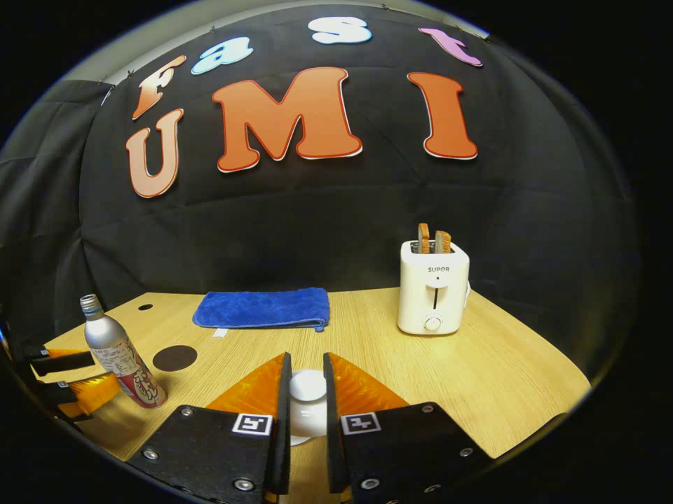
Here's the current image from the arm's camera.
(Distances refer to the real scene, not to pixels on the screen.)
how far point (272,152) from point (296,297)
Roughly is fine.
approximately 409 mm
What's the camera's distance to point (387,96)? Roughly is fine.
approximately 412 mm
Distance of point (222,383) relative to point (388,134)? Roughly is fine.
approximately 638 mm
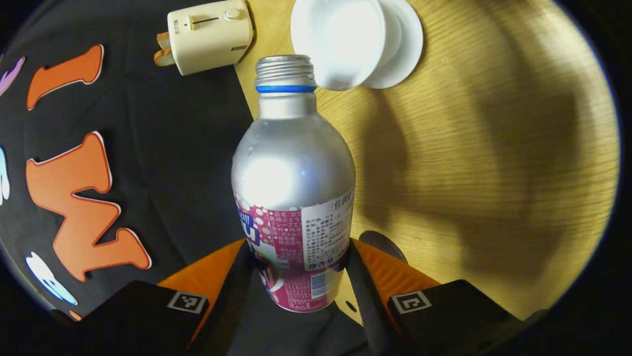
how far point (123,209) from point (410,267)
Roughly is fine.
approximately 527 mm
What's the camera's distance to point (350,170)? Roughly is fine.
approximately 99 mm
Distance of point (350,170) relative to point (131,182)? Roughly is fine.
approximately 484 mm
